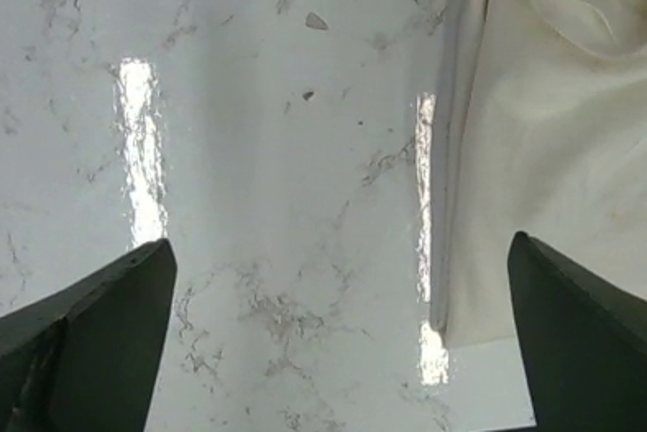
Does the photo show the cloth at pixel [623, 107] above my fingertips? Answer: Yes.
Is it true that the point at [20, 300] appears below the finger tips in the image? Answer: Yes.
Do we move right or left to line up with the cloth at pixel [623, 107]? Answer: Right, judging by the image.
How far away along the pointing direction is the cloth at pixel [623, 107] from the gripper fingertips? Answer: Looks like 14.0 cm.
